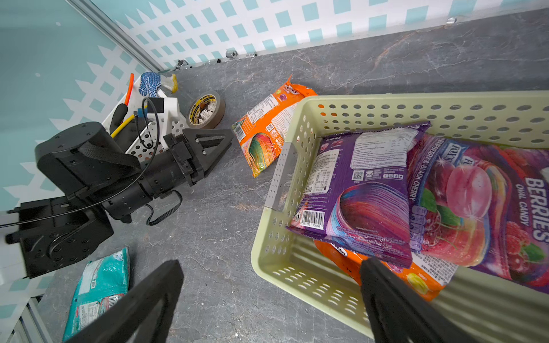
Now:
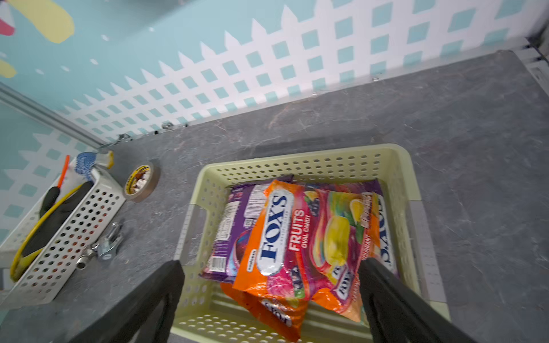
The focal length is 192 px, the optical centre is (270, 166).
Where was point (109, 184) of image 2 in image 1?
[174, 109]
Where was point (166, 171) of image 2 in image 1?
[232, 104]
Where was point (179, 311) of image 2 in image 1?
[268, 258]
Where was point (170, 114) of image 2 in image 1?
[238, 39]
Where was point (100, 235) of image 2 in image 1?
hidden
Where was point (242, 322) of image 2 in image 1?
[335, 287]
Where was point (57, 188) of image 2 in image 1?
[125, 105]
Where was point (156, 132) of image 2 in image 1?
[219, 60]
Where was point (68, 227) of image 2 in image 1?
[137, 146]
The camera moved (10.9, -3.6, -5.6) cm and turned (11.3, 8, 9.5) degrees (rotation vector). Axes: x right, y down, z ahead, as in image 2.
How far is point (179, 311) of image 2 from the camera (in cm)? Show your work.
Same point in image 1: (268, 258)
Lens distortion: small, but non-square pixels can throw off triangulation
Estimated depth: about 25.3 cm
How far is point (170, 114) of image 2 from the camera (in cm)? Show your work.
Same point in image 1: (238, 39)
Lens distortion: small, but non-square pixels can throw off triangulation
Estimated depth: about 58.6 cm
